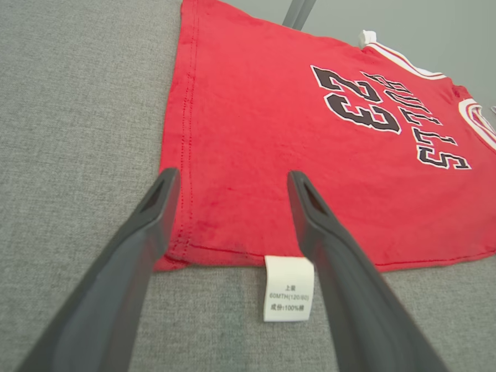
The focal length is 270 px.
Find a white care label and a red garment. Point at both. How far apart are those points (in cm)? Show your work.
White care label: pixel (290, 270), depth ~ 13.3 cm
Red garment: pixel (290, 101), depth ~ 22.9 cm
Difference in the image plane ~ 10.8 cm
Depth difference = 22.9 - 13.3 = 9.6 cm
Distance = sqrt(difference in the image plane**2 + depth difference**2) = sqrt(10.8**2 + 9.6**2) = 14.4 cm
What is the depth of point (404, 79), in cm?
35.3
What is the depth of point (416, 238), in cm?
17.5
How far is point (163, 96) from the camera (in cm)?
19.3
